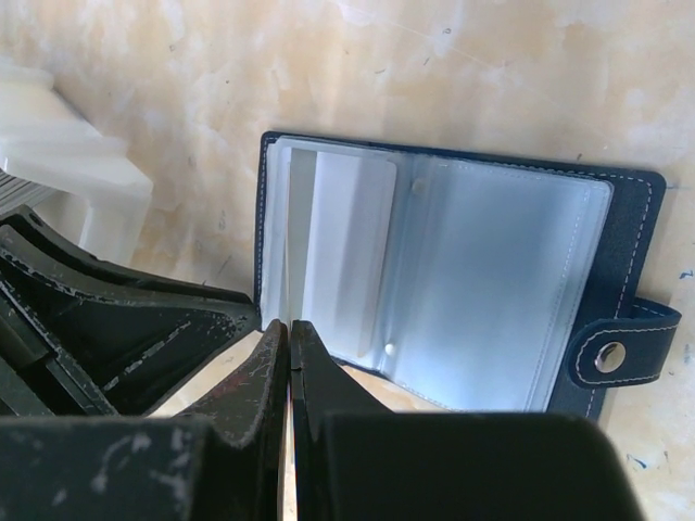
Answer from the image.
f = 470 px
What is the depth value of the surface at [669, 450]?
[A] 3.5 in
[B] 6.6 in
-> [B] 6.6 in
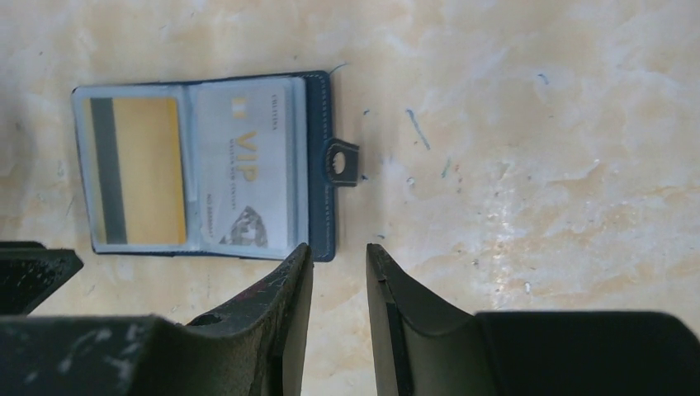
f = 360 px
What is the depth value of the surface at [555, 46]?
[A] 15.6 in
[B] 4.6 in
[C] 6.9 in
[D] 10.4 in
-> [C] 6.9 in
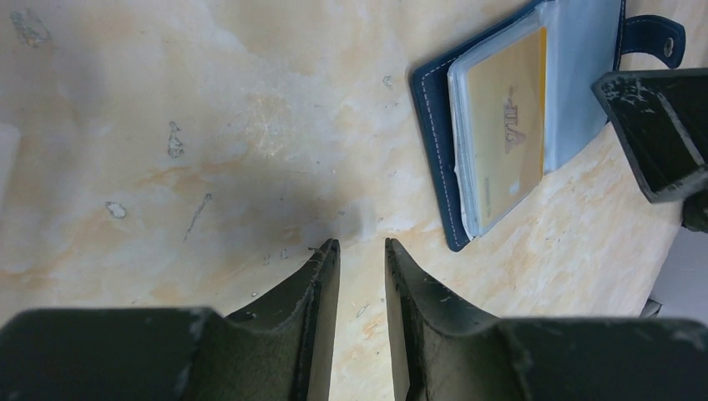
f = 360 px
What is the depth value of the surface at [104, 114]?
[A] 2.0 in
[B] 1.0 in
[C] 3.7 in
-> [C] 3.7 in
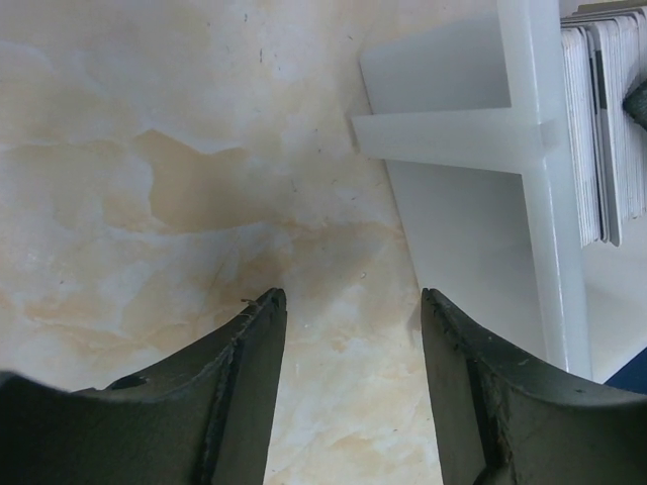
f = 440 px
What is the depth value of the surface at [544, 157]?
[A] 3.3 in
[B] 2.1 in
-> [A] 3.3 in
